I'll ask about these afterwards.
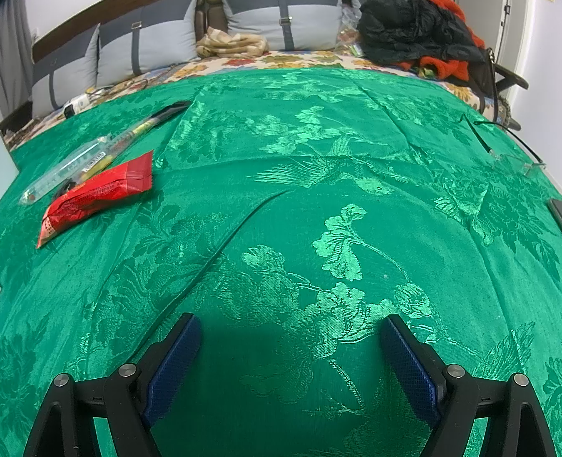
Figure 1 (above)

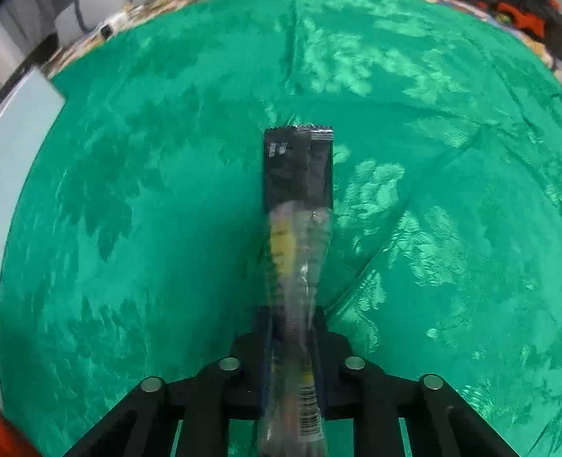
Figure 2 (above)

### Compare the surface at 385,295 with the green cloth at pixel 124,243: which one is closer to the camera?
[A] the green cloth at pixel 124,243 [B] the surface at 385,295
B

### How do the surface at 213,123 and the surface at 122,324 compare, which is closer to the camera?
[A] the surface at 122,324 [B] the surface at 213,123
A

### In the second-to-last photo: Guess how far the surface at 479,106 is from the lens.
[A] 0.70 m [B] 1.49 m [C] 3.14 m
A

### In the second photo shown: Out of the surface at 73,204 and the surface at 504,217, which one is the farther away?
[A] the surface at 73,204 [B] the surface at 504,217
A

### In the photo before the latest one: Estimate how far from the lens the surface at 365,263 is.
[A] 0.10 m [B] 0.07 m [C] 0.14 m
C

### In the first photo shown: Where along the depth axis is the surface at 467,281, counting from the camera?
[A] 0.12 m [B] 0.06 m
A

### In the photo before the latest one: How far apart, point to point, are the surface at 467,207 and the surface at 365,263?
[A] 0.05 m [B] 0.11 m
B

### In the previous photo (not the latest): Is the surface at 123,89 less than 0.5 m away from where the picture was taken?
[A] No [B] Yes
A

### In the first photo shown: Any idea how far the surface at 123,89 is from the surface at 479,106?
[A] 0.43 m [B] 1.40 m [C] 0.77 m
B

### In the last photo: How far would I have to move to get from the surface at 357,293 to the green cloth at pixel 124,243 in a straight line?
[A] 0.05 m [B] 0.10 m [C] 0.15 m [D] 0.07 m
C

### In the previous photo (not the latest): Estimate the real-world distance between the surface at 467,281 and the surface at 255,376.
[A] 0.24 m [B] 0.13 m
B

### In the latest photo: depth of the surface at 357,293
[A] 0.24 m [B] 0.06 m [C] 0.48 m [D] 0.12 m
D

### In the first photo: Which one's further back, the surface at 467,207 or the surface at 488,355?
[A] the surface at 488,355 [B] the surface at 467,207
B

